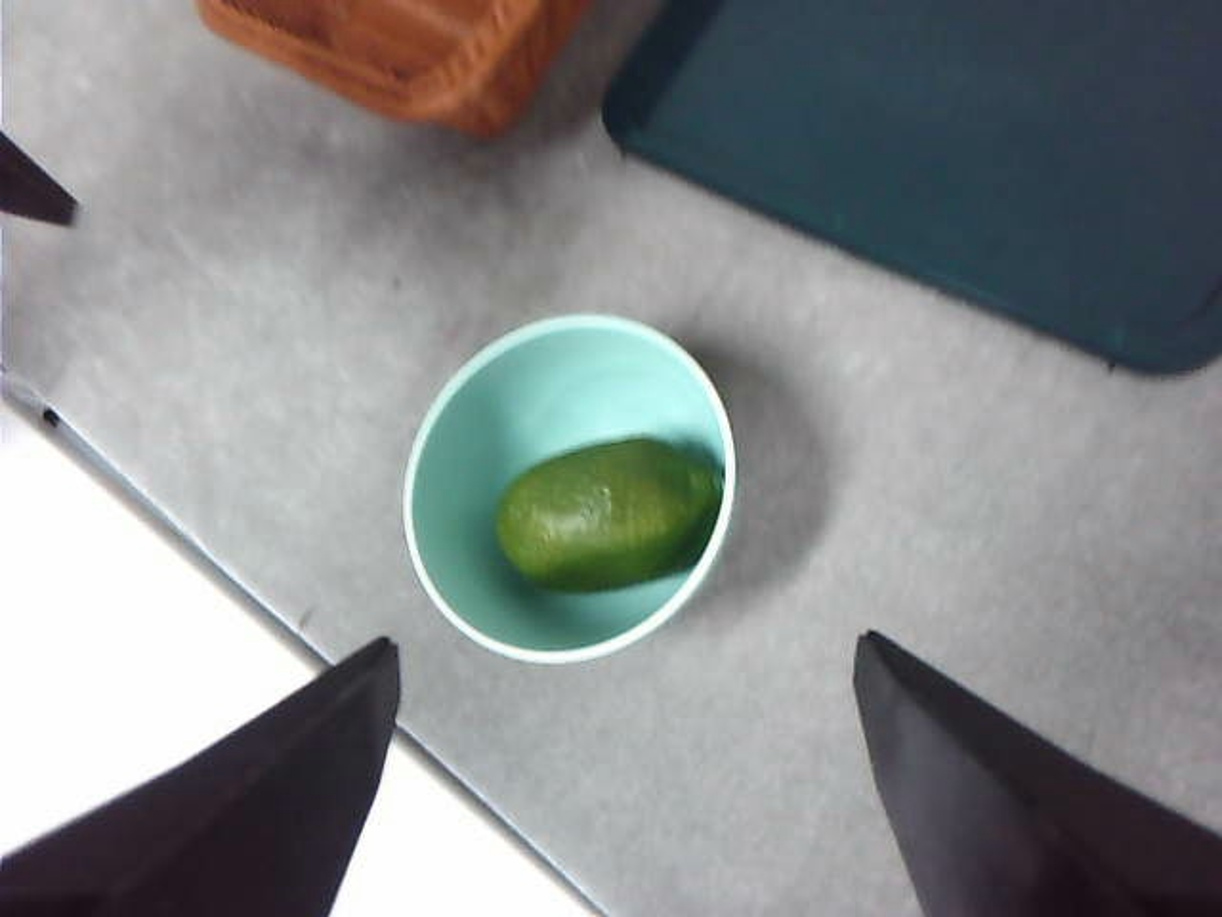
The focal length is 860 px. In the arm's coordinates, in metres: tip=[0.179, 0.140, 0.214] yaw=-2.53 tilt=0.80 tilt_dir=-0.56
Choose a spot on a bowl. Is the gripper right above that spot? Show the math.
Bowl: at (449, 461)
Spot straight below the gripper: (832, 727)
Gap right in the image ≈ -0.126 m
Gap up in the image ≈ 0.093 m
Image right, in the arm's axes = (cos(yaw), sin(yaw)) = (cos(-2.53), sin(-2.53)) = (-0.819, -0.574)
Image up, in the arm's axes = (-sin(yaw), cos(yaw)) = (0.574, -0.819)
Move = gap right × image right + gap up × image up = -0.126 × (-0.819, -0.574) + 0.093 × (0.574, -0.819) = (0.157, -0.004) m
New position = tip + move = (0.179, 0.140) + (0.157, -0.004) = (0.336, 0.136) m
Length of the move = √(0.157² + (-0.004)²) = 0.157 m
Lined up (within 0.02 m)? 0.157 ≥ 0.02, so no
